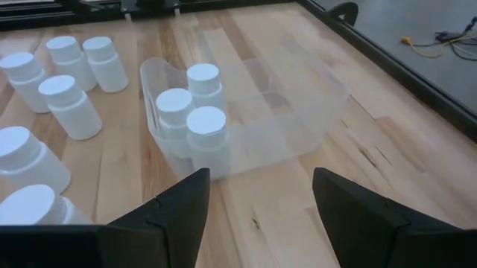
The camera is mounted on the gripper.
**Question:** Suppose the lens faces south horizontally: is the bottle at [24, 70] more to the east or west of the image centre?
**Answer:** East

**Question:** Should a centred tool travel towards or away from the left side of the frame to grab the bottle at [24, 70]?
**Answer:** Towards

